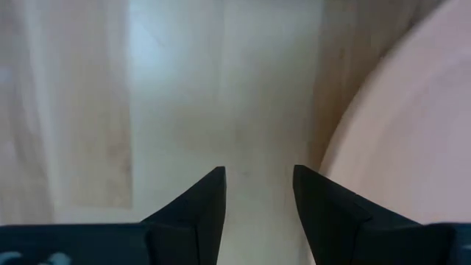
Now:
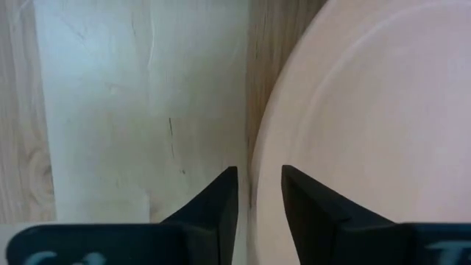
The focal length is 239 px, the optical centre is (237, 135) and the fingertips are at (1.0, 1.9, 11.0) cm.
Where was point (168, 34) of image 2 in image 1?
[239, 40]
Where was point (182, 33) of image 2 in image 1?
[253, 38]
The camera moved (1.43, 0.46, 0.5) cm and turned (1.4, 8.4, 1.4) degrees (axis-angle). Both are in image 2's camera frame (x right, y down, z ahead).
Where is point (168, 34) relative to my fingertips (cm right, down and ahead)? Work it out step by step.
In image 1: (239, 40)
Lens distortion: small
Without the rotation = (239, 40) rotated by (-1.4, -8.4, -1.4) degrees = (202, 46)
Parallax in x = 202 - 168 = 34 px
Pixels from centre = 202 - 237 = -35 px
Depth = (focal length * move right - pixels from centre * move ahead) / parallax = (239 * 1.43 - (-35) * 0.5) / 34 = (341.77 - (-17.5)) / 34 = 359.27 / 34 = 10.6 cm
Right of the camera = (x - centre x) * depth / focal length = (168 - 237) * 10.6 / 239 = -3.1 cm
Down from the camera = (y - centre y) * depth / focal length = (34 - 135) * 10.6 / 239 = -4.5 cm
Offset = (right, down, depth) - fingertips = (-3.1, -4.5, 10.6) - (1.0, 1.9, 11.0) = (-4.1, -6.4, -0.4) cm
Would closing now pinch that exact spot? no
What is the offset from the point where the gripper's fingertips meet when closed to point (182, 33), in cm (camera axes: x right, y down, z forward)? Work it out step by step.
In image 1: (253, 38)
Lens distortion: small
Without the rotation = (253, 38) rotated by (-1.4, -8.4, -1.4) degrees = (216, 45)
Parallax in x = 216 - 182 = 34 px
Pixels from centre = 216 - 237 = -21 px
Depth = (focal length * move right - pixels from centre * move ahead) / parallax = (239 * 1.43 - (-21) * 0.5) / 34 = (341.77 - (-10.5)) / 34 = 352.27 / 34 = 10.4 cm
Right of the camera = (x - centre x) * depth / focal length = (182 - 237) * 10.4 / 239 = -2.4 cm
Down from the camera = (y - centre y) * depth / focal length = (33 - 135) * 10.4 / 239 = -4.4 cm
Offset = (right, down, depth) - fingertips = (-2.4, -4.4, 10.4) - (1.0, 1.9, 11.0) = (-3.4, -6.3, -0.6) cm
Would closing now pinch that exact spot? no
